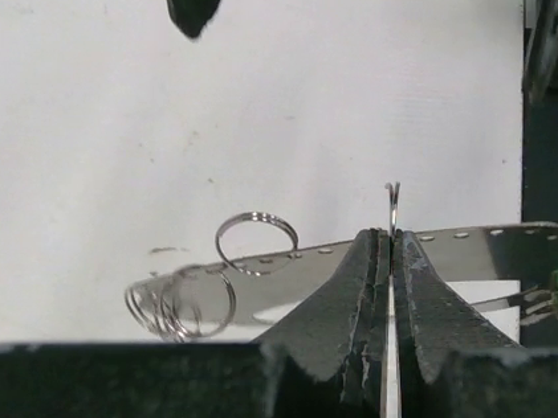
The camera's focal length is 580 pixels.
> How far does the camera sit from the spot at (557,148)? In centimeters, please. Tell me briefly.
Seen from the camera, the spot at (557,148) lies at a depth of 37 centimeters.
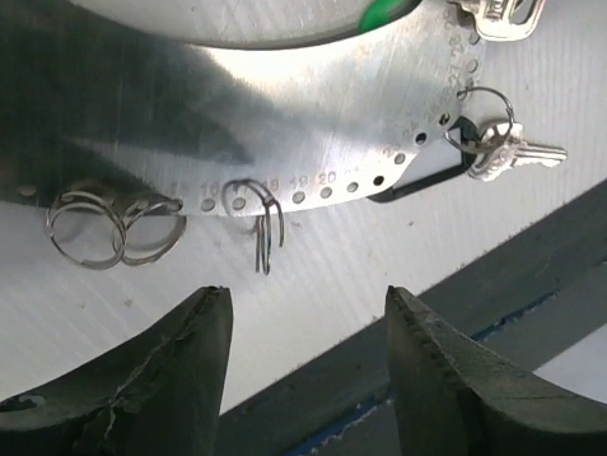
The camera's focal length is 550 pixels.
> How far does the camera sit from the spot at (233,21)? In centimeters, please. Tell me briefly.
Seen from the camera, the spot at (233,21) lies at a depth of 14 centimeters.
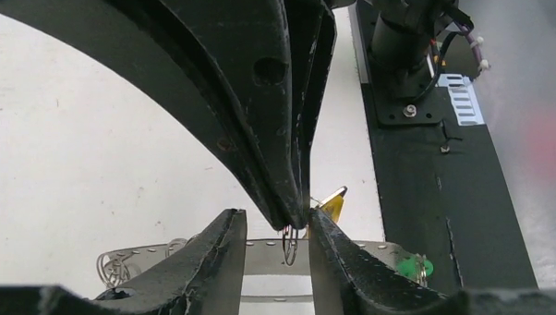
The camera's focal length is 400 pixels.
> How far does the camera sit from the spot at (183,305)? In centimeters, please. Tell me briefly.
Seen from the camera, the spot at (183,305) lies at a depth of 6 centimeters.
